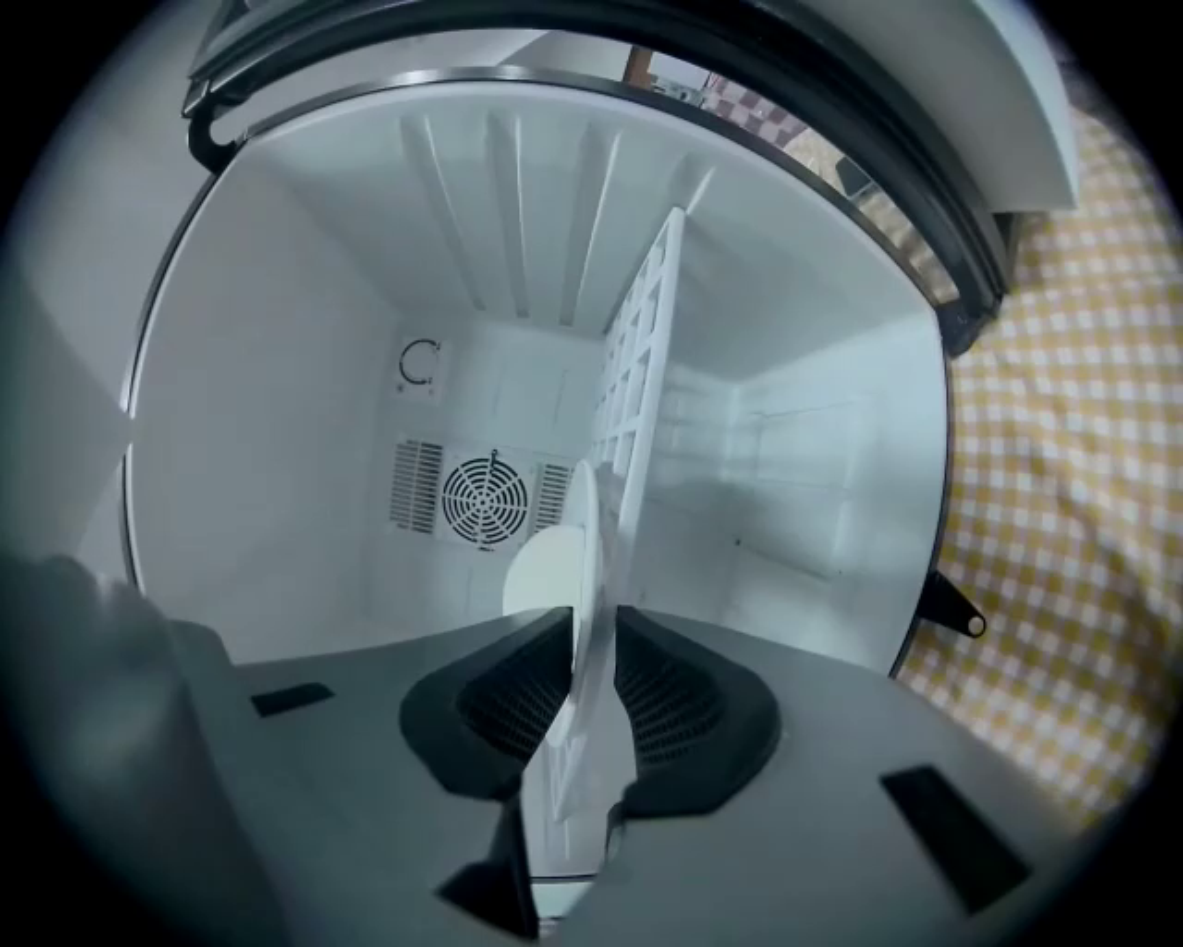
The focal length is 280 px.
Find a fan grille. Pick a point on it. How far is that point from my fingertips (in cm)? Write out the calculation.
Where the fingertips would meet: at (572, 605), depth ≈ 10.7 cm
Fan grille: at (487, 504), depth ≈ 24.9 cm
Ahead = object depth − fingertip depth = 24.9 − 10.7 = 14.2 cm
Right of the fingertips ≈ -8.8 cm
Down from the fingertips ≈ -2.5 cm
Straight-line distance = √(ahead² + right² + down²) = √(14.2² + (-8.8)² + (-2.5)²) = 16.9 cm
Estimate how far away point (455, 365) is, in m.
0.24
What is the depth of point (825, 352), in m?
0.17
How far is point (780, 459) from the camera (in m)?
0.22
